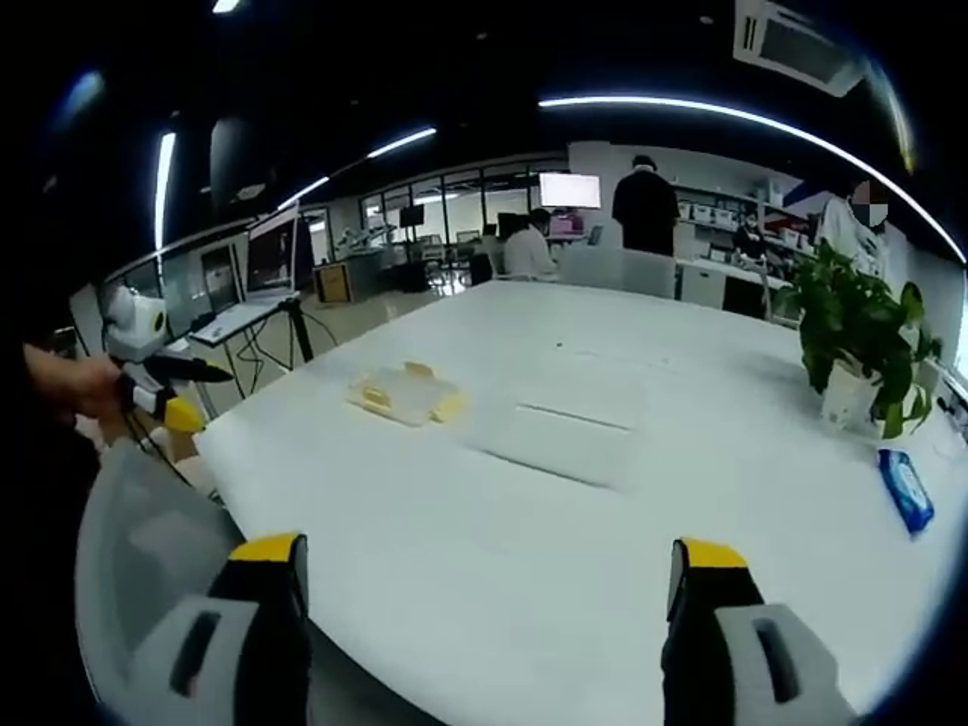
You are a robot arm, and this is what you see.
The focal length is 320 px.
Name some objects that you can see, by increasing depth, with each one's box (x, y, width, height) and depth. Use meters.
1. clear plastic container: [348, 363, 116, 64], 0.476 m
2. computer monitor: [244, 206, 54, 93], 0.672 m
3. gray plastic chair: [560, 245, 116, 54], 1.097 m
4. computer monitor: [538, 172, 64, 37], 2.576 m
5. computer monitor: [399, 204, 26, 24], 4.348 m

